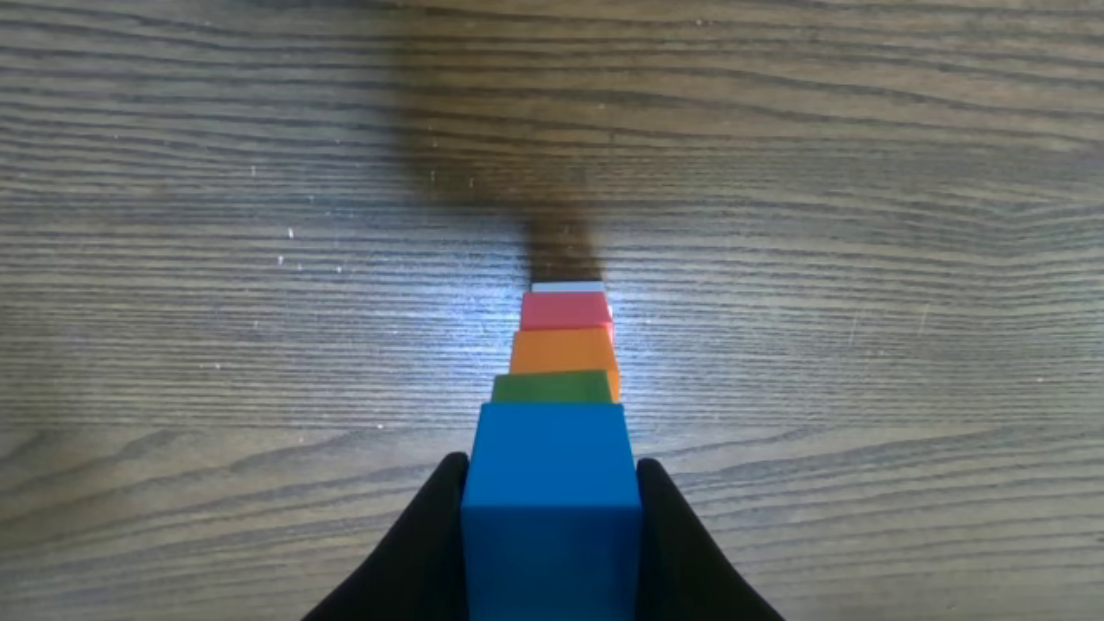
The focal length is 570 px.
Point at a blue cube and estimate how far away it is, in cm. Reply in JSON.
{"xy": [549, 508], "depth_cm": 7.6}
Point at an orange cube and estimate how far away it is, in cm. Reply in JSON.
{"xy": [549, 351], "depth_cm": 13.6}
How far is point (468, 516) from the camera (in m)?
0.076
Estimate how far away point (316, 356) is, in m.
0.213
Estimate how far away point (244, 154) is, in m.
0.187
